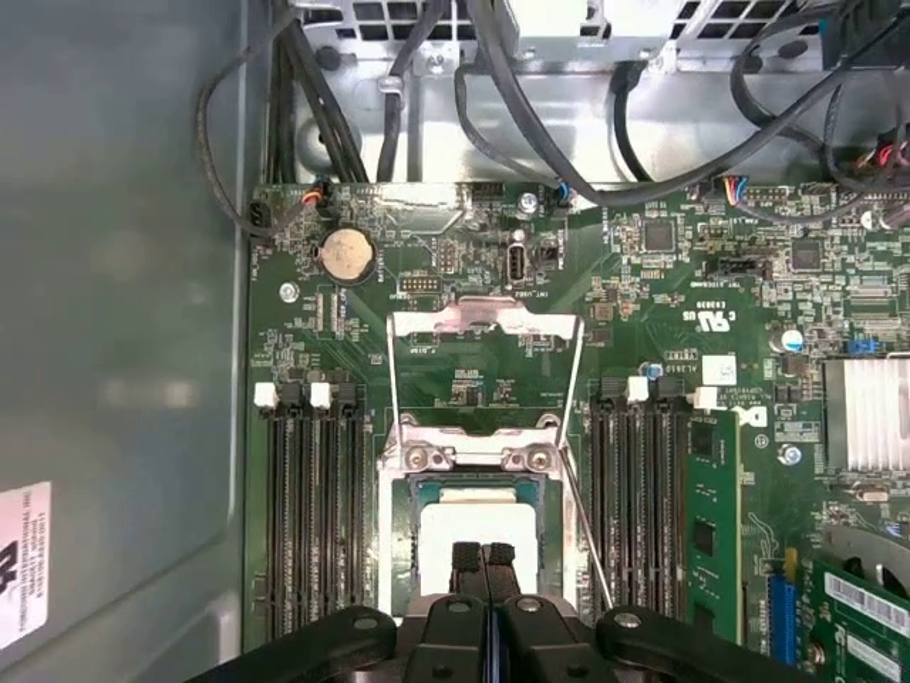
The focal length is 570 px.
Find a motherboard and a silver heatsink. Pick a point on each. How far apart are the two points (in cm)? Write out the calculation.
Motherboard: pixel (459, 340), depth ≈ 22.1 cm
Silver heatsink: pixel (868, 390), depth ≈ 20.8 cm
Difference in the image plane ≈ 15.3 cm
Depth difference = 22.1 − 20.8 = 1.3 cm
Distance = √(difference in the image plane² + depth difference²) = √(15.3² + 1.3²) = 15.4 cm
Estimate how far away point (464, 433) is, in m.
0.216
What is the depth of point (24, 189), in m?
0.109
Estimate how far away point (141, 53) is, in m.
0.151
